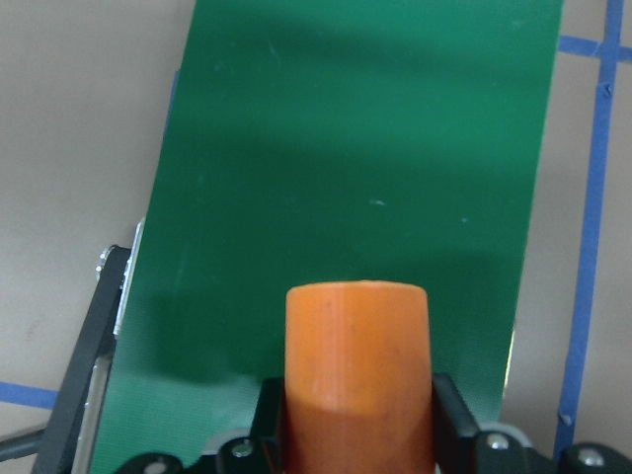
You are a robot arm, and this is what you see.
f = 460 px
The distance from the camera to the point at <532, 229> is 256 mm.
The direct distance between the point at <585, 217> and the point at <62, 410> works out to 276 mm.
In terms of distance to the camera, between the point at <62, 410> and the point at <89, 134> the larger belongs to the point at <89, 134>.
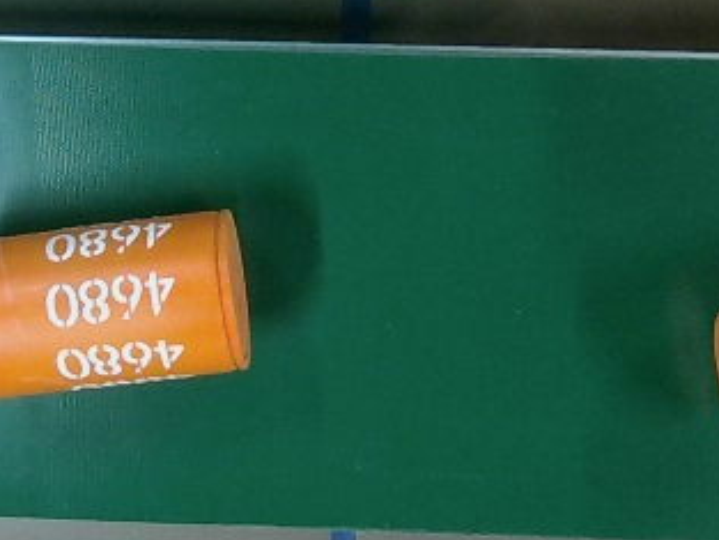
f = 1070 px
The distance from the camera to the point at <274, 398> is 328 mm.
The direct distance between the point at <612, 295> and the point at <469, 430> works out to 59 mm.
